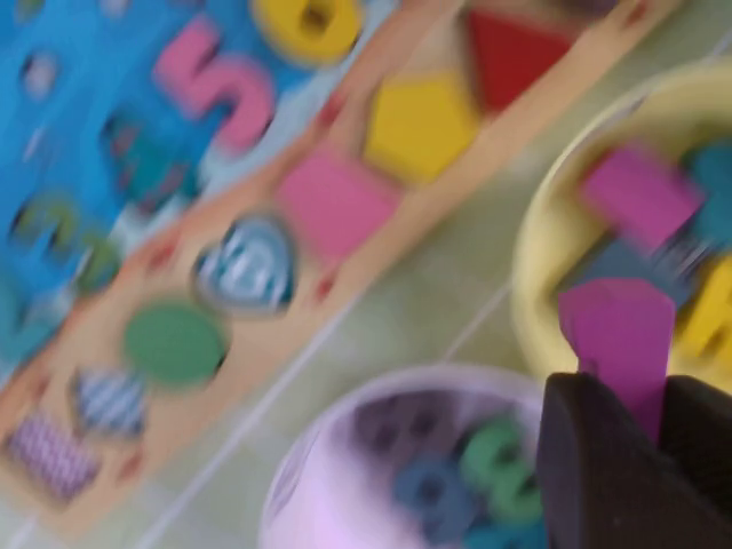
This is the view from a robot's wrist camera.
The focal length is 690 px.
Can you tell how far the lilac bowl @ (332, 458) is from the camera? About 25.3 cm
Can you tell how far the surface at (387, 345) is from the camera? About 24.9 cm
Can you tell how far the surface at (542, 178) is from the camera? About 23.1 cm
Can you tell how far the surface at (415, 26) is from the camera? About 22.3 cm
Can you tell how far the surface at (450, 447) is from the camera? About 24.1 cm
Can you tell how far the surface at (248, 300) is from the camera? About 24.7 cm
